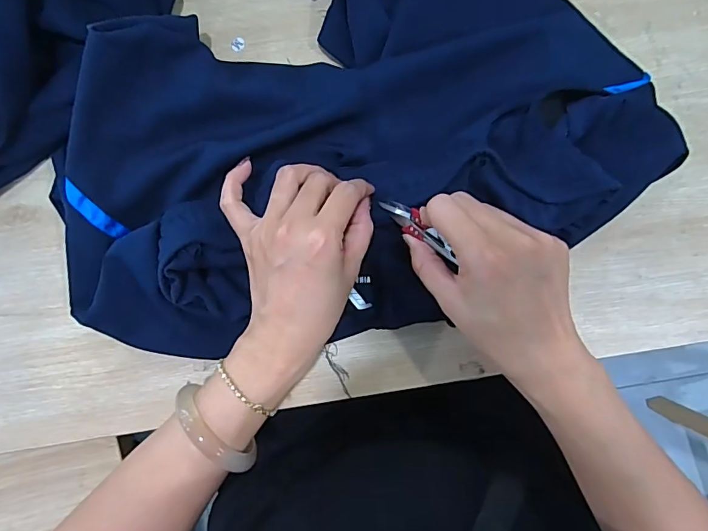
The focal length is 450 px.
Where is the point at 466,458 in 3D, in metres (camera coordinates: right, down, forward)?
(0.080, 0.139, 0.339)

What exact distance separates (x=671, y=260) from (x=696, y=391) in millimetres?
1037

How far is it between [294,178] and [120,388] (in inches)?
8.95

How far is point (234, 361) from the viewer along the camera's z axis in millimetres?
297

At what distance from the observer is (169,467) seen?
11.05 inches

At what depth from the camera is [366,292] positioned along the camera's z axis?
34.3 centimetres

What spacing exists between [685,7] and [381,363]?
37.5cm

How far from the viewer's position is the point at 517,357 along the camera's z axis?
266 millimetres

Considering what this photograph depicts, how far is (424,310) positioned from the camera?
33.7 centimetres

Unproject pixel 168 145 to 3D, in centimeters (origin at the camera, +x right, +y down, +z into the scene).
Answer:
(-14.3, -9.2, 33.5)

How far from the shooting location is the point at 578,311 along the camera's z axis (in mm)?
373

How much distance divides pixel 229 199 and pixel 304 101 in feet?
0.36

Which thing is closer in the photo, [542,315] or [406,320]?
[542,315]

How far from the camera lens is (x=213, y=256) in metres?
0.32

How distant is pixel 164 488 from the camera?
0.913 ft

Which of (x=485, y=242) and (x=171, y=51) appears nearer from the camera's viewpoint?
(x=485, y=242)

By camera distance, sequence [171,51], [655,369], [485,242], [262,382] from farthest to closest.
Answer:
1. [655,369]
2. [171,51]
3. [262,382]
4. [485,242]

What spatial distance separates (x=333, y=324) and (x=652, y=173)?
0.822ft

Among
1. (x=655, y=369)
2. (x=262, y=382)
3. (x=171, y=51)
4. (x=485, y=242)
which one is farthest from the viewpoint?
(x=655, y=369)

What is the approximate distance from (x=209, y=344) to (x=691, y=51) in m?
0.45

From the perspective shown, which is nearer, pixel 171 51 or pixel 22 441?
pixel 171 51

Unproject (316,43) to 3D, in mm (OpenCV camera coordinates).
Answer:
(-32, -182, 359)

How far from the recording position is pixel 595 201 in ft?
1.07
